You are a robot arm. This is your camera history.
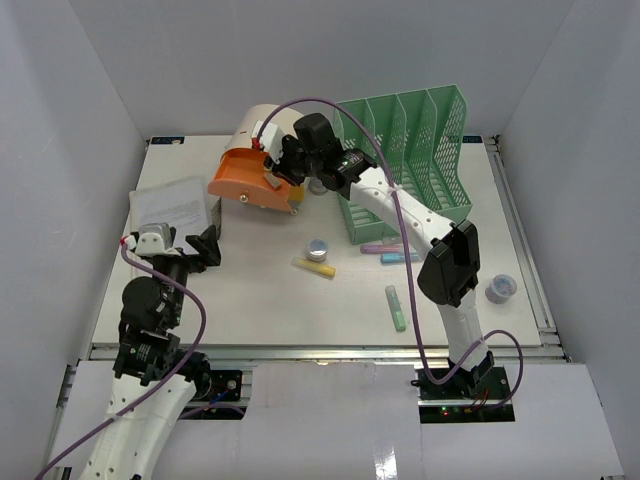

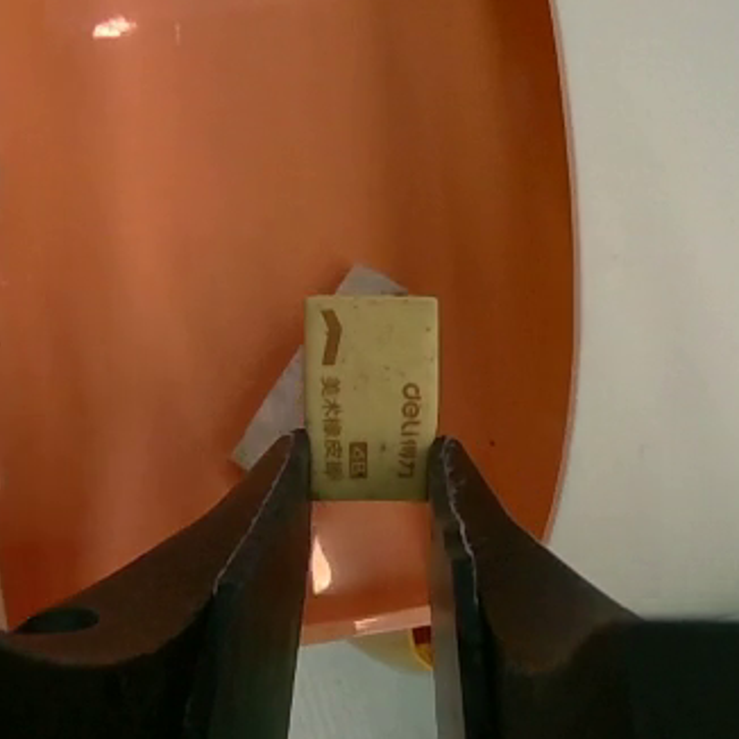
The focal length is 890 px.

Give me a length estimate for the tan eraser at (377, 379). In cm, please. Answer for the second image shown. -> 3.3
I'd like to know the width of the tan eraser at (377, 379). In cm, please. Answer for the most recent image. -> 2.1
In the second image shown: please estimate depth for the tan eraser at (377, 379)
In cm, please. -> 14.2
